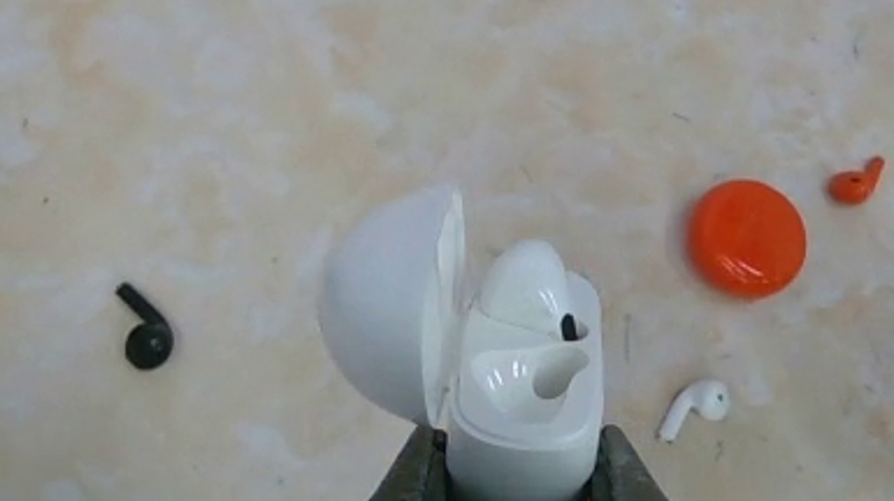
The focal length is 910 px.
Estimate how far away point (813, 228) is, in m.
0.39
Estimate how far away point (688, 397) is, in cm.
34.6
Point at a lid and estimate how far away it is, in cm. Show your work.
Location: (393, 284)
Opposite edges: (323, 291), (456, 308)
Span in the image = √((456 - 323)² + (308 - 291)²) = 134 px
Physical span ≈ 1.8 cm
Depth = focal length × physical span / span in the image = 910 × 1.8 / 134 = 12.2 cm
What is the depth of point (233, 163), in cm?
34.0
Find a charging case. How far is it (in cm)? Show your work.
Location: (486, 367)
Opposite edges: (377, 211), (587, 486)
Span in the image = √((587 - 377)² + (486 - 211)²) = 346 px
Physical span ≈ 4.7 cm
Depth = focal length × physical span / span in the image = 910 × 4.7 / 346 = 12.4 cm
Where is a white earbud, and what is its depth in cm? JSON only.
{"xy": [707, 395], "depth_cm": 34.6}
